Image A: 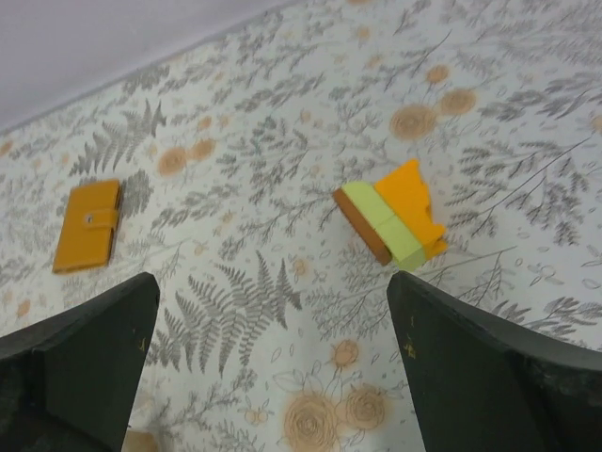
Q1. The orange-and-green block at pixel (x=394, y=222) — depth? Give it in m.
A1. 0.301 m.

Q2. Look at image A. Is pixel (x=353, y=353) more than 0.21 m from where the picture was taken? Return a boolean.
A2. True

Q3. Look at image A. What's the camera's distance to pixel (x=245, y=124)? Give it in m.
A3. 0.445 m.

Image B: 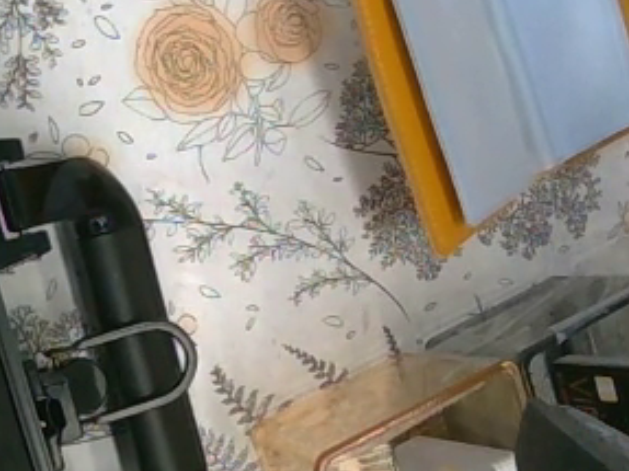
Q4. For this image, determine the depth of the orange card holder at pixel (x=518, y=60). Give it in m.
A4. 0.384 m.

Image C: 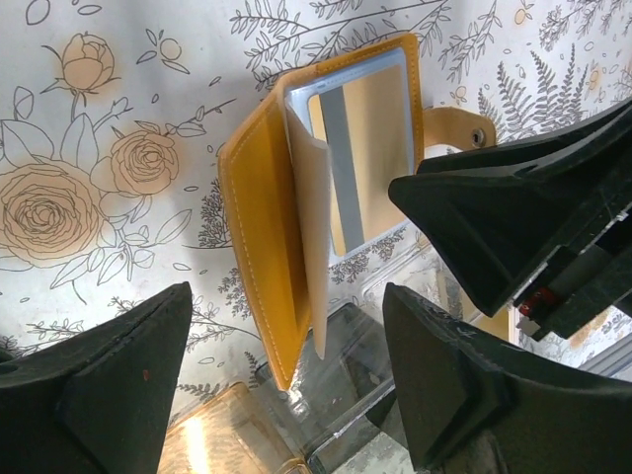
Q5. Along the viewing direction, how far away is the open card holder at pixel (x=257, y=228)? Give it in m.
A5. 0.135 m.

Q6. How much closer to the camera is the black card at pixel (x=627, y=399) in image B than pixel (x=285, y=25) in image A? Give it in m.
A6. 0.124 m.

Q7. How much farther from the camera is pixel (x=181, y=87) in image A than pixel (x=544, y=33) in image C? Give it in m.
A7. 0.248 m.

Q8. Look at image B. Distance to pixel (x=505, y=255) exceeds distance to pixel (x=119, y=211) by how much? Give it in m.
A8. 0.095 m.

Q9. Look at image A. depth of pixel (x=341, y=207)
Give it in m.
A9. 0.336 m.

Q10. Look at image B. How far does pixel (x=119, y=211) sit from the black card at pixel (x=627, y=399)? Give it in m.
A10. 0.210 m.

